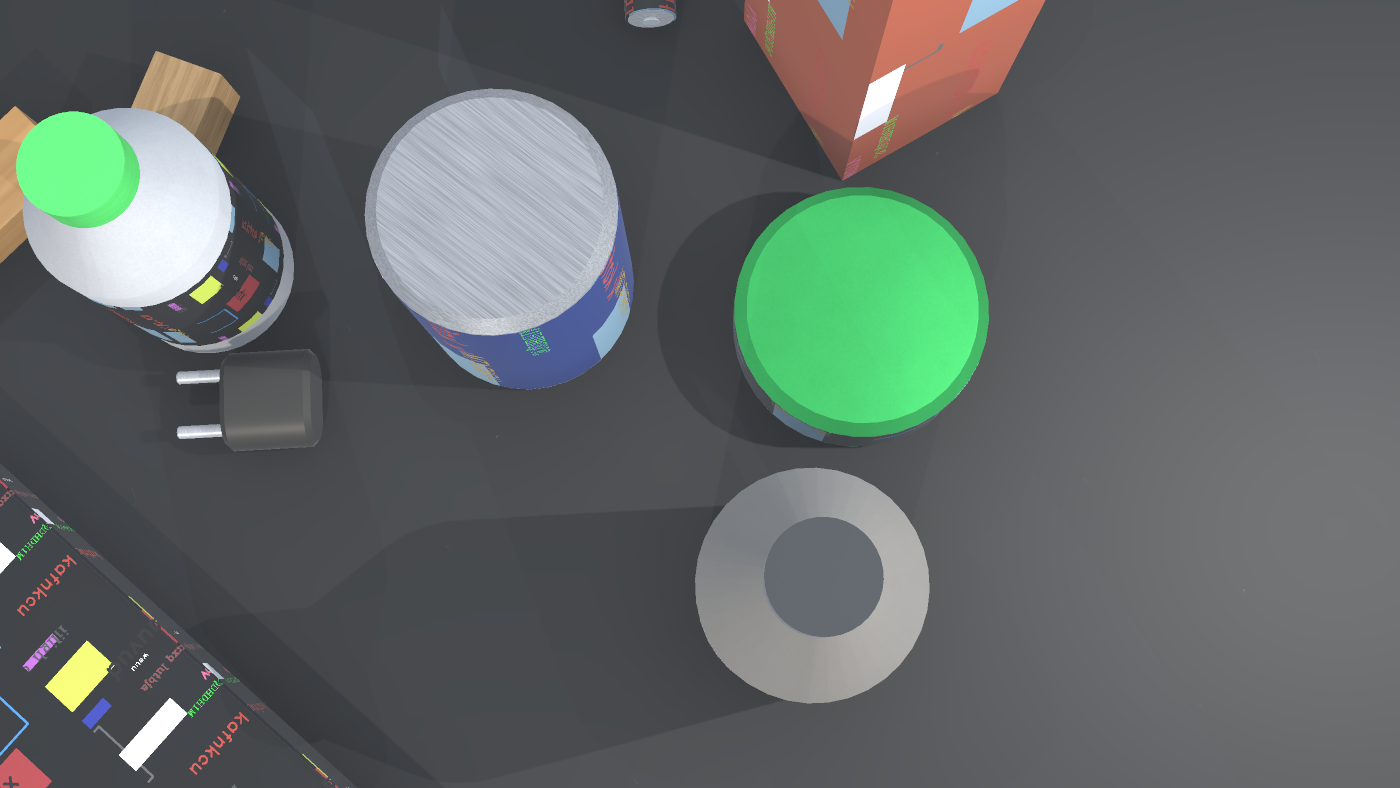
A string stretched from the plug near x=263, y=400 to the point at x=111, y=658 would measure 98 mm.
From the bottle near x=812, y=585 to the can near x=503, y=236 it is 142 mm.
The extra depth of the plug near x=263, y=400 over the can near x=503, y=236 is 82 mm.
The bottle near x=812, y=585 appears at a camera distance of 425 mm.
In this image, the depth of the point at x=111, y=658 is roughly 559 mm.
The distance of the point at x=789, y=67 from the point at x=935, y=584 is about 185 mm.
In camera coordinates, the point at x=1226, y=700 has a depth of 577 mm.
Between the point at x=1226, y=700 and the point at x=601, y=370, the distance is 242 mm.
